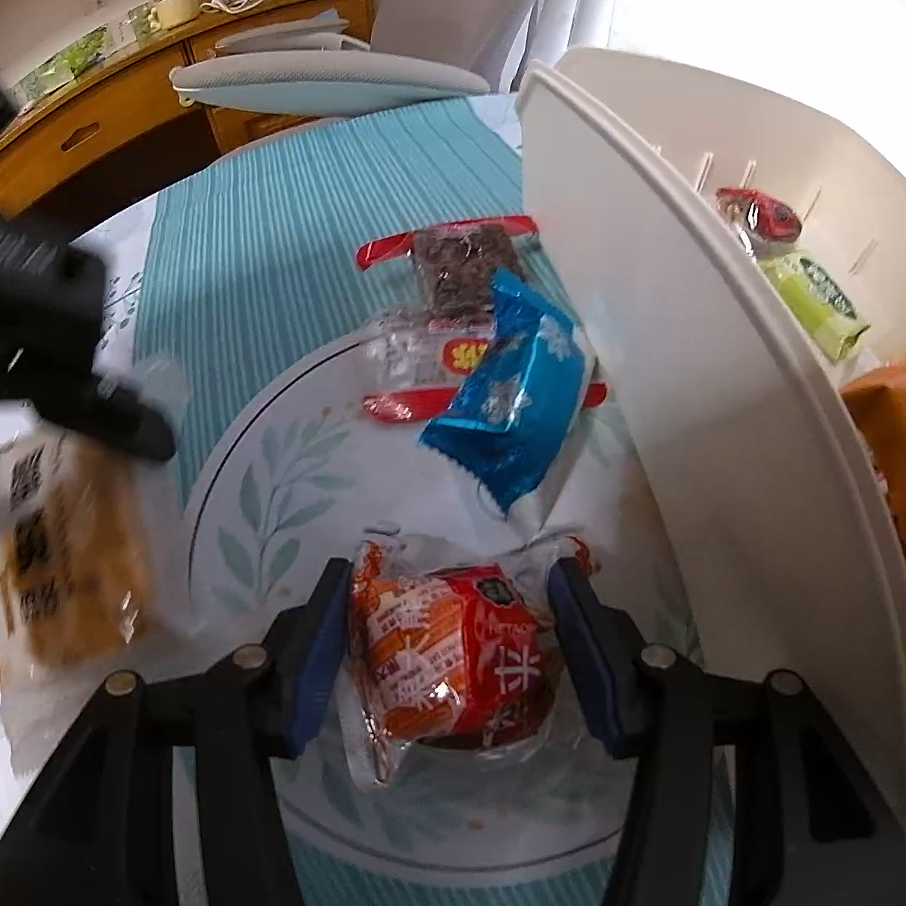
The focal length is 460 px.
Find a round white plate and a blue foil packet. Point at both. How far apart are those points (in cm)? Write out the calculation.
Round white plate: pixel (291, 489), depth: about 14.5 cm
Blue foil packet: pixel (507, 424), depth: about 12.9 cm
Offset across the image: about 7.2 cm
Depth offset = 14.5 - 12.9 = 1.6 cm
Total distance = sqrt(offset across the image^2 + depth offset^2) = sqrt(7.2^2 + 1.6^2) = 7.4 cm
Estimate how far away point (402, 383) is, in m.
0.15
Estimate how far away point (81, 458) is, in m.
0.10
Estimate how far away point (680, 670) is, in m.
0.07
